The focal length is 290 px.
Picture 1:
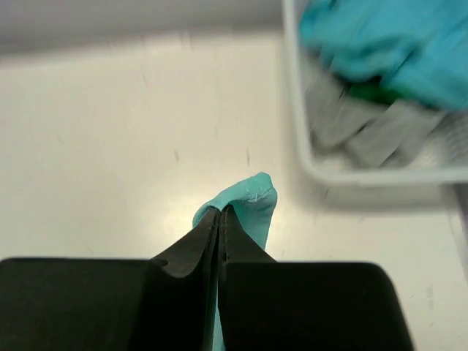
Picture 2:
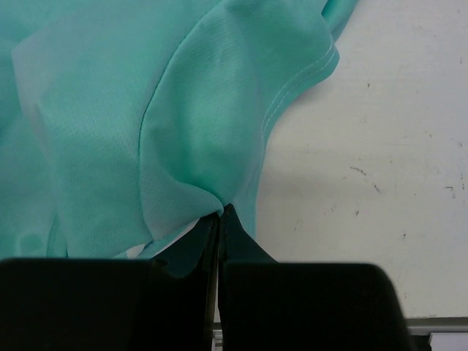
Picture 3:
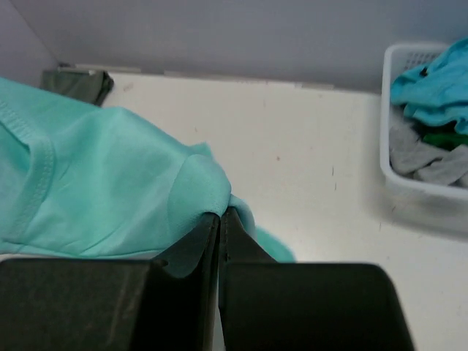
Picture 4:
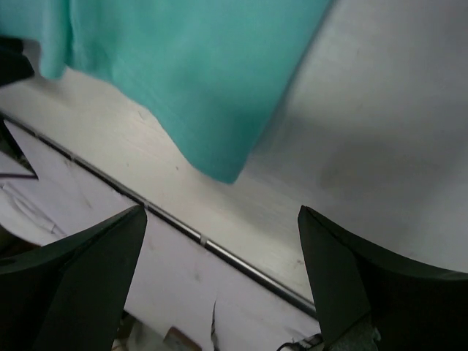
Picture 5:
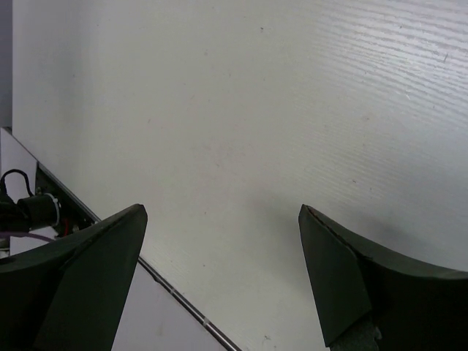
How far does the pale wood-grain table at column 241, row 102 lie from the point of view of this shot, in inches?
11.5 in.
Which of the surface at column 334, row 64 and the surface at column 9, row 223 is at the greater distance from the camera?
The surface at column 9, row 223.
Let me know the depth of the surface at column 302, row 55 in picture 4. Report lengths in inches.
4.3 in.
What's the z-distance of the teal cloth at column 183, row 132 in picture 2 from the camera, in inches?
5.3 in.
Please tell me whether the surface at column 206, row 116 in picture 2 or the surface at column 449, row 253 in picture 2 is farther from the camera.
The surface at column 449, row 253 in picture 2.
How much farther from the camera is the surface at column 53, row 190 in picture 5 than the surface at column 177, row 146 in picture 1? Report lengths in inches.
3.2 in.
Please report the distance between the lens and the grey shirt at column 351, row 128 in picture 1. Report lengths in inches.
15.8 in.
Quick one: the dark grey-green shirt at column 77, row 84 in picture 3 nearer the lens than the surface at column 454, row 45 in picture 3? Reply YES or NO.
NO.
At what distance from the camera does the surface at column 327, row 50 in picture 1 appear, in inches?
16.5 in.
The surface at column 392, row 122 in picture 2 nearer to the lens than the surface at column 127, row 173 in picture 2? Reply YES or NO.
NO.
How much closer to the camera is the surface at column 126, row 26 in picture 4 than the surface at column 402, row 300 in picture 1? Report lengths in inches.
9.3 in.
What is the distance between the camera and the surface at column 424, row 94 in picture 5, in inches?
8.0 in.
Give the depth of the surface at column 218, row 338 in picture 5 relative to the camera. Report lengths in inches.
14.2 in.
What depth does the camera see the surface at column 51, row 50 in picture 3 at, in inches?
34.2 in.
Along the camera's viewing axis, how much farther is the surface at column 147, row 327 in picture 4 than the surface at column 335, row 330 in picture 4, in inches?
27.6 in.
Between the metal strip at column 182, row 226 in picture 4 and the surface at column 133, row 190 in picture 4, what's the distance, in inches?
2.3 in.
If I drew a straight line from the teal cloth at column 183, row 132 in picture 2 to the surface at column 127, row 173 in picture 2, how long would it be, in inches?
1.2 in.
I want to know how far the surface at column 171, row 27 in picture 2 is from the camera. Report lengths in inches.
5.2 in.
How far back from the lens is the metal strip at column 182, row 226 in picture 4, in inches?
10.1 in.
